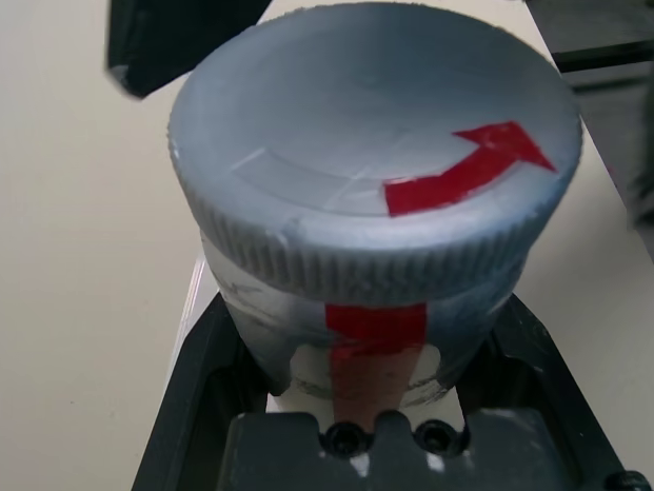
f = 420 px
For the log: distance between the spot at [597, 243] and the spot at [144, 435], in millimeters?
295

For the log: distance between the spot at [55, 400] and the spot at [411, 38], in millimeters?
261

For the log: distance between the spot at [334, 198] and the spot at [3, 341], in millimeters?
291

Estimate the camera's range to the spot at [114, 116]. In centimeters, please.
39.0

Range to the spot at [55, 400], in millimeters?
228

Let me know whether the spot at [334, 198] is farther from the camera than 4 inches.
No

